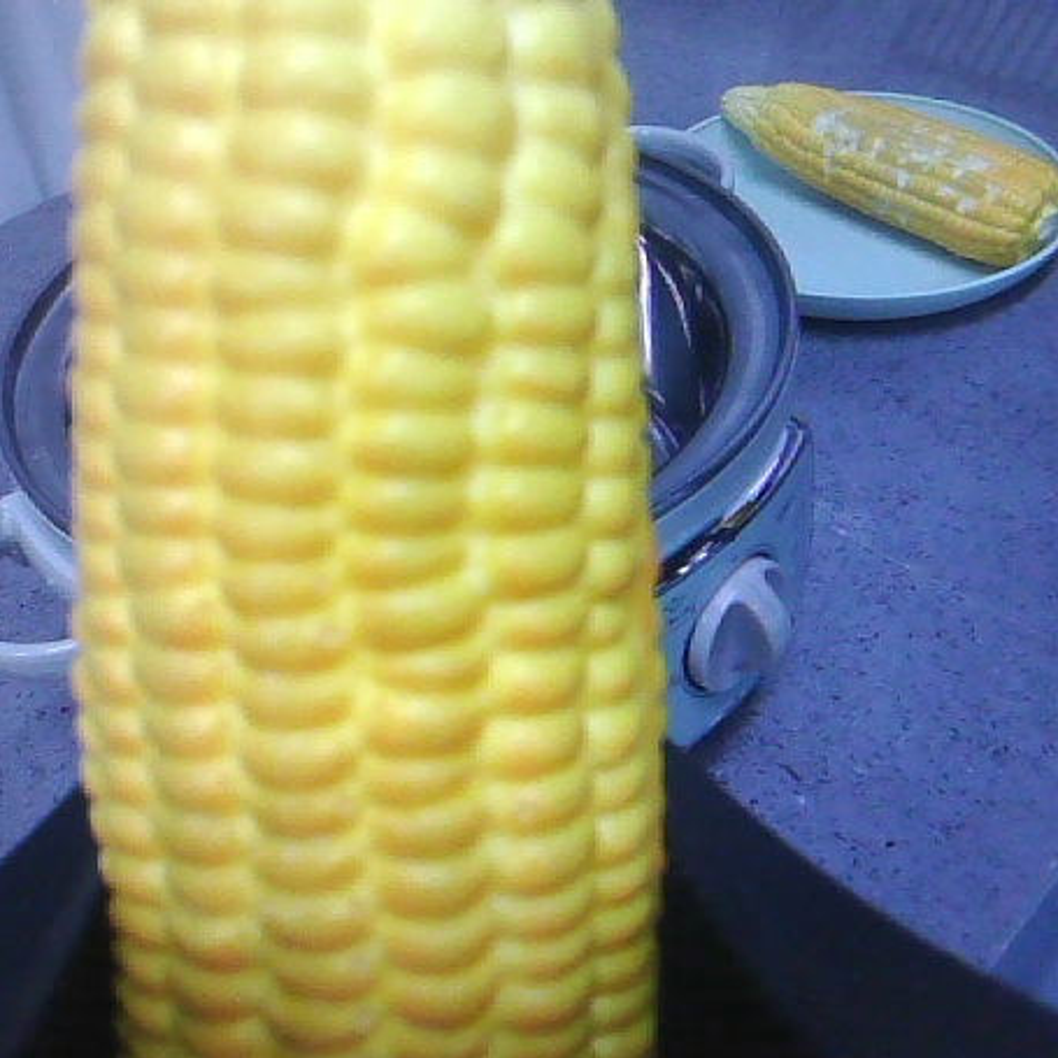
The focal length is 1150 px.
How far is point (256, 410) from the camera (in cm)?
7.6
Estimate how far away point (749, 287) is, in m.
0.342
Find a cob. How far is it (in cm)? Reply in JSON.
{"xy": [363, 535], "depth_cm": 7.6}
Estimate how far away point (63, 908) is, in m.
0.082
